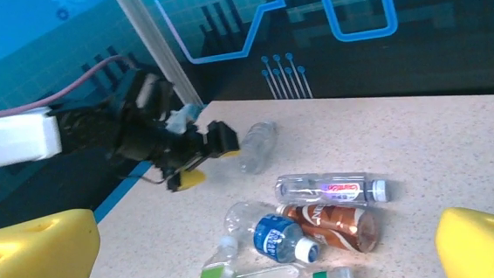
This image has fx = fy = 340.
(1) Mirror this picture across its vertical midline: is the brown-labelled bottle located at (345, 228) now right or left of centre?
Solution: left
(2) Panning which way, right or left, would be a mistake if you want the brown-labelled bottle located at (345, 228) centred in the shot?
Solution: left
